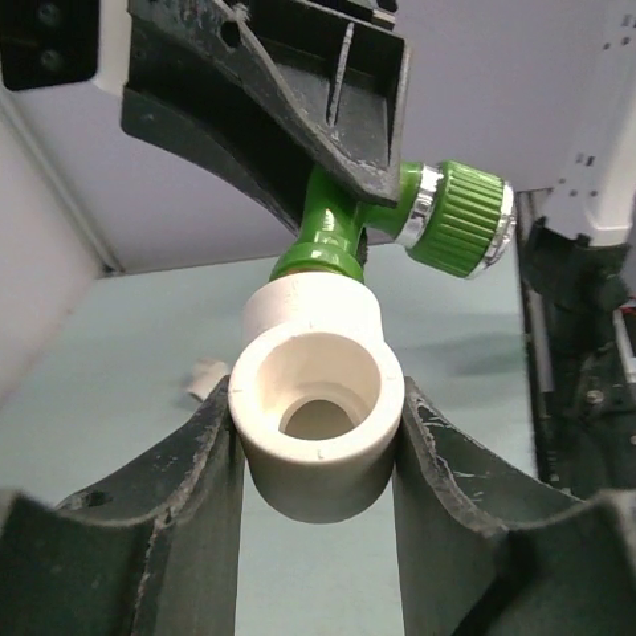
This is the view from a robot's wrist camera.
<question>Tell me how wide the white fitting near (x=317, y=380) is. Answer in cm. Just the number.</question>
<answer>3.3</answer>
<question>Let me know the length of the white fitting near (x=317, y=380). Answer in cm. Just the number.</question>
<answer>5.7</answer>
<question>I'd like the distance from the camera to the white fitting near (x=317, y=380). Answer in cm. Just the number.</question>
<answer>12.5</answer>
